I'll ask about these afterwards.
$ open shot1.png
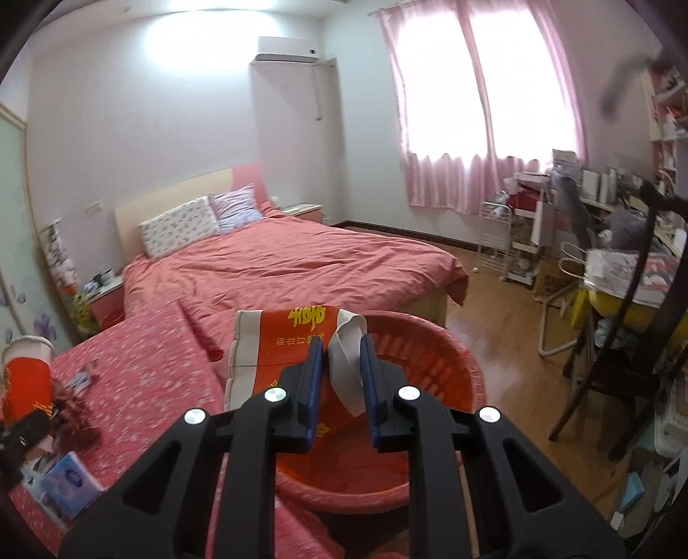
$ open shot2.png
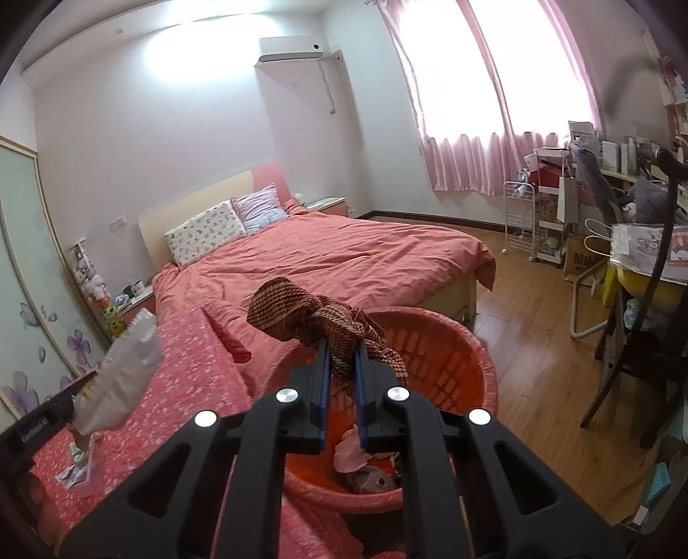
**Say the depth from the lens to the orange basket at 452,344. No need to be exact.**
about 0.3 m

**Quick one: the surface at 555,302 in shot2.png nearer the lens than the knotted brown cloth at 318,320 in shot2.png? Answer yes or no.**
no

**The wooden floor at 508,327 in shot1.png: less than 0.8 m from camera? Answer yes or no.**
no

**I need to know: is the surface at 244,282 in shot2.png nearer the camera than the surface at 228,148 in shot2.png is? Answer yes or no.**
yes

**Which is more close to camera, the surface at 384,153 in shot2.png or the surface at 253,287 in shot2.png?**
the surface at 253,287 in shot2.png

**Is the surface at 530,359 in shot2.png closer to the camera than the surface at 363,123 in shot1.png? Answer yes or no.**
yes

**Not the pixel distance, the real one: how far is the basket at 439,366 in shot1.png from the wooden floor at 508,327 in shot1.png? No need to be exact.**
about 1.3 m

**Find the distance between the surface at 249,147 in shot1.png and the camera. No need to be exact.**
about 2.3 m

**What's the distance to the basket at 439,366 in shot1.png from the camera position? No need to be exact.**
about 0.3 m

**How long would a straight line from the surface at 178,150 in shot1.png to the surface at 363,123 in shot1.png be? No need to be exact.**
about 2.0 m

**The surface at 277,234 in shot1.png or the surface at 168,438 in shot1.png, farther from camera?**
the surface at 277,234 in shot1.png

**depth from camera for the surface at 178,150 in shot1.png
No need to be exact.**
about 1.9 m

